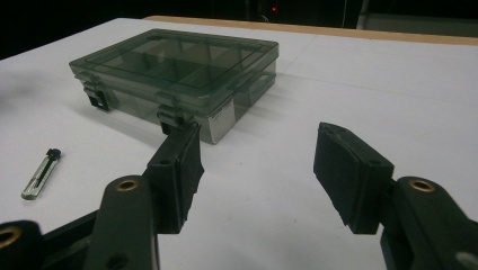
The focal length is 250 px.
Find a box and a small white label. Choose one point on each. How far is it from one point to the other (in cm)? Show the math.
Box: pixel (224, 75), depth ≈ 21.1 cm
Small white label: pixel (221, 120), depth ≈ 21.2 cm
Difference across the image ≈ 3.9 cm
Depth difference = 21.2 - 21.1 = 0.1 cm
Total distance = √(difference across the image² + depth difference²) = √(3.9² + 0.1²) = 3.9 cm
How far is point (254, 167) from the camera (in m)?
0.194
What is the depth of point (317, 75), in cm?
29.6
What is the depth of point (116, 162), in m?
0.211
